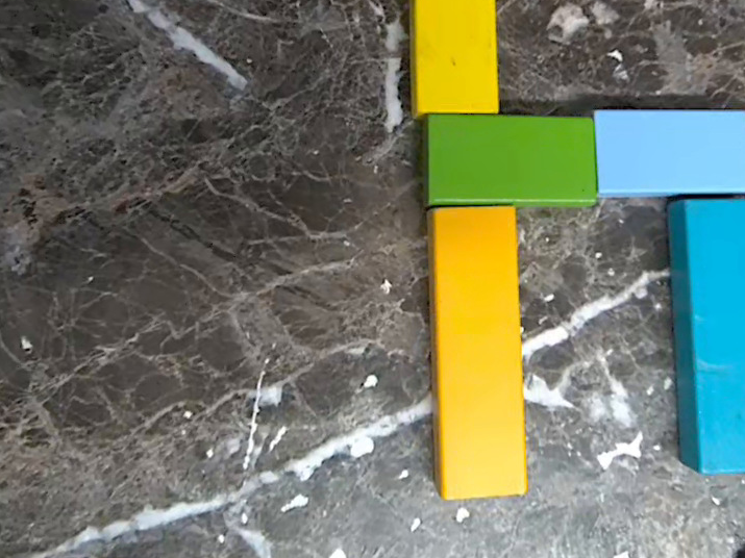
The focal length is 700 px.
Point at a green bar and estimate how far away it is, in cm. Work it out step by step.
Pixel: (499, 159)
Edge pixels: (426, 159), (595, 159)
Size in pixels = 595 − 426 = 169 px
True size ≈ 6.0 cm
Distance = focal length × true size / size in pixels = 700 × 6.0 / 169 = 24.9 cm
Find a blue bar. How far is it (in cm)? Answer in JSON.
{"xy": [715, 228], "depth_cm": 25.3}
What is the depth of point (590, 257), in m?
0.261
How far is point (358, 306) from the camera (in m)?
0.248
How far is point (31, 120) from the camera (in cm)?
24.0
